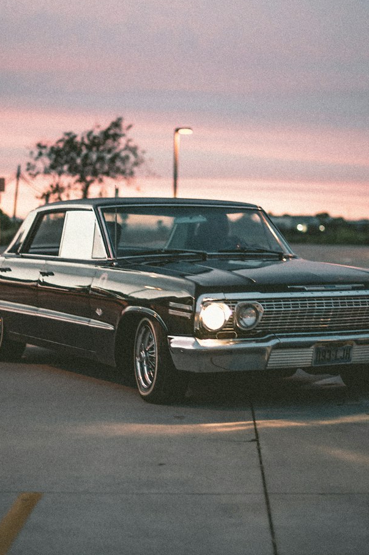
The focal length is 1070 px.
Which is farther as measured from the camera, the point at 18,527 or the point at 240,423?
the point at 240,423

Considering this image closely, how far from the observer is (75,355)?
31.2ft

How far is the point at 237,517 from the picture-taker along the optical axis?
16.2ft

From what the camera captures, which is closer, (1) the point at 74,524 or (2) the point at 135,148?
(1) the point at 74,524

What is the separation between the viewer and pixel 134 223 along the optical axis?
8.97m

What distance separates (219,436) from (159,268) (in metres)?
1.68

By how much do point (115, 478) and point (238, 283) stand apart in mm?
2145

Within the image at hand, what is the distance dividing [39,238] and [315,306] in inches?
137

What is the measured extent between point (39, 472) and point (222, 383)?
10.5 ft

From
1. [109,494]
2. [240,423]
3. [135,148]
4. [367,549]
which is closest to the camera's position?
[367,549]

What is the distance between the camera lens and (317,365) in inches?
298

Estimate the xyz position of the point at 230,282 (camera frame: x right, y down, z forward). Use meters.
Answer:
(0.32, 0.03, 7.43)

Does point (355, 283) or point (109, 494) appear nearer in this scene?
point (109, 494)

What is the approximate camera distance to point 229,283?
7.41m

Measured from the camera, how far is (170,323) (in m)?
7.52

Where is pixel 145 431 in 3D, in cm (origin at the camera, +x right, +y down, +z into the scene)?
(-25, 99, 693)

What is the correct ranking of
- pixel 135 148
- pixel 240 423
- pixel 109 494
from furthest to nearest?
pixel 135 148, pixel 240 423, pixel 109 494

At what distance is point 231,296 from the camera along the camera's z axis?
24.1 feet

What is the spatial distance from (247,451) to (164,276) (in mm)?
1835

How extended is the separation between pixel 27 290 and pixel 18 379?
0.84m

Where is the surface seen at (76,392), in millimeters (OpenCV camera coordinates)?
(-852, 910, 8512)

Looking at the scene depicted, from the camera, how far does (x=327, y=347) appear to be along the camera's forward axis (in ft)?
24.7

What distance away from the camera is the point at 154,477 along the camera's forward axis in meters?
5.71
